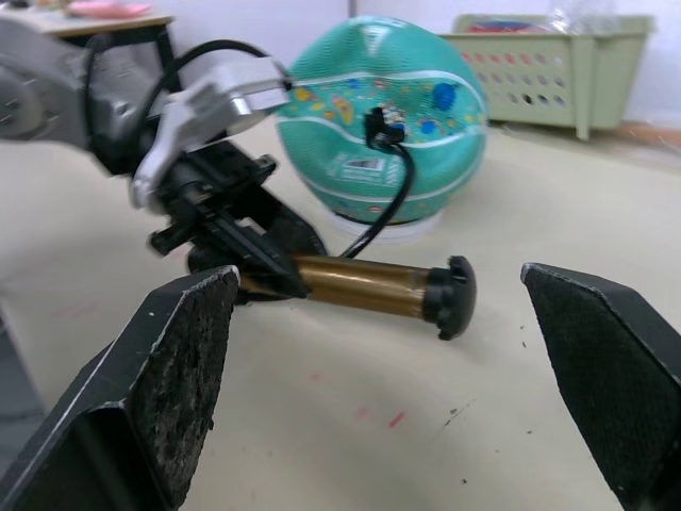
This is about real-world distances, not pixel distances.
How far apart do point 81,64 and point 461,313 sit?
0.861ft

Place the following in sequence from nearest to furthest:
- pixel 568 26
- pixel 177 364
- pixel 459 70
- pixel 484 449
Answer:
pixel 177 364 → pixel 484 449 → pixel 459 70 → pixel 568 26

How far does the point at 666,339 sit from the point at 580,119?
1.639ft

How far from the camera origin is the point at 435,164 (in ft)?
0.98

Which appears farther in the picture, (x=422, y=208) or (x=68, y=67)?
(x=422, y=208)

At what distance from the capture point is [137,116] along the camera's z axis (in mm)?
241

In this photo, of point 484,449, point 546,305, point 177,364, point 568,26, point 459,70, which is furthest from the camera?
point 568,26

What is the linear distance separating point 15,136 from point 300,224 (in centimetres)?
18.3

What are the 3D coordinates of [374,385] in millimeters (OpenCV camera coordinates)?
(18, 78, 240)

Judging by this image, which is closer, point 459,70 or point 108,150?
point 108,150

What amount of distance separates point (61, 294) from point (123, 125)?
0.16 metres

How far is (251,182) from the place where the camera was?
25.5 centimetres

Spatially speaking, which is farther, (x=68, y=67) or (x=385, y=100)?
(x=385, y=100)

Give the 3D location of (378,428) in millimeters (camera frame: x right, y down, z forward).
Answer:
(19, 94, 218)

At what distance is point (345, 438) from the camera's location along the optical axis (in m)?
0.21

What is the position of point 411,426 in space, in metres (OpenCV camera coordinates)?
(0.037, 0.093, 0.219)

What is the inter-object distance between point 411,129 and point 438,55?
0.06 meters

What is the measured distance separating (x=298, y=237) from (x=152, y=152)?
99mm

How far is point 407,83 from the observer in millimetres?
305

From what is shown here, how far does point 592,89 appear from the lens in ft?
1.51

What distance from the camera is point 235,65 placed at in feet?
0.70

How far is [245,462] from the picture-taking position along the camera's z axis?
204mm

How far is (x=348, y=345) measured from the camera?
263mm
